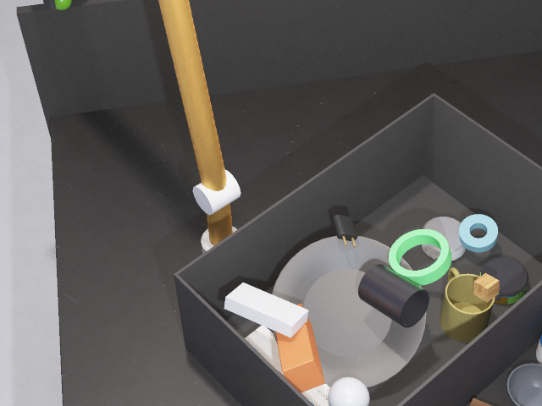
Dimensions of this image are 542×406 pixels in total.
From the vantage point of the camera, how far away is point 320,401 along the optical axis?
1634 millimetres

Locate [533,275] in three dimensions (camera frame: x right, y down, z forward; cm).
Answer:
(47.7, 13.1, 182.9)

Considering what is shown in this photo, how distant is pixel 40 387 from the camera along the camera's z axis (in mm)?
2449

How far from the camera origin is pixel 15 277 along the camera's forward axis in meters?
2.662

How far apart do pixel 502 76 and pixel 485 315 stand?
67.9cm

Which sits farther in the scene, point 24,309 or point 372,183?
point 24,309

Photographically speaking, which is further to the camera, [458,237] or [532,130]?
[532,130]

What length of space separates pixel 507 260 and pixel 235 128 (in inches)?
24.69

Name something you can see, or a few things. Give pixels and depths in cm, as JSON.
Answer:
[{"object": "cube", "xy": [486, 288], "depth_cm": 166.8}]

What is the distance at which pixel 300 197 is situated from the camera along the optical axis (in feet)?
5.590

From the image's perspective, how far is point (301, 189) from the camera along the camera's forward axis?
1.691m

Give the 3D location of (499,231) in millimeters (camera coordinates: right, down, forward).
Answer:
(429, 53, 1893)

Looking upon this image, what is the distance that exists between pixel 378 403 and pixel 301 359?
0.212m

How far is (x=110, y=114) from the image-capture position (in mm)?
2121

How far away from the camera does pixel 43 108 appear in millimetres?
2099

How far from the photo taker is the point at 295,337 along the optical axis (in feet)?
5.192

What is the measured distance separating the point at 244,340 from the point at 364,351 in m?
0.271

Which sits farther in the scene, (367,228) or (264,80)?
(264,80)
